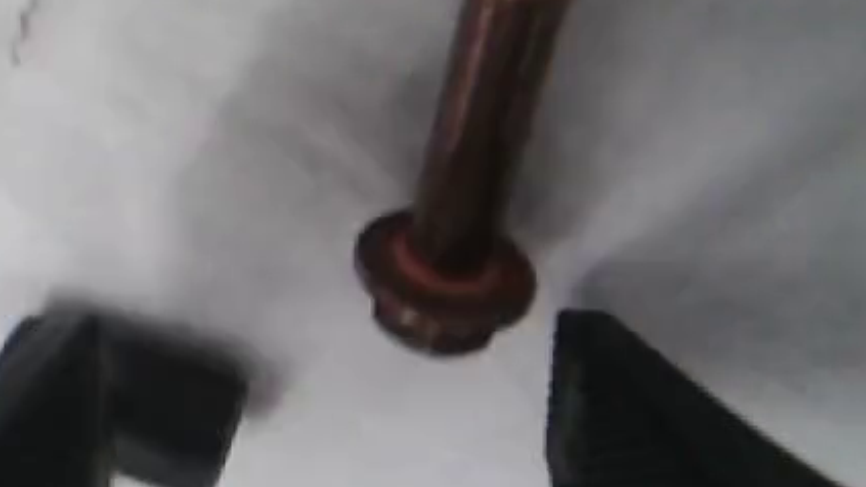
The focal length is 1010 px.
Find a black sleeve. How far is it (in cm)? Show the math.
Position in the image: (175, 416)
Opposite edges: (133, 478), (181, 333)
Apparent size = sqrt((181 - 133)^2 + (478 - 333)^2) = 153 px
Physical size ≈ 2.2 cm
Distance = focal length * physical size / apparent size = 1010 * 2.2 / 153 = 14.5 cm
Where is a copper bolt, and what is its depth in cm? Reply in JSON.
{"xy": [490, 91], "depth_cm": 10.7}
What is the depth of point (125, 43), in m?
0.126
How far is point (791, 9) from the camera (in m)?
0.104
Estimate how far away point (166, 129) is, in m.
0.132
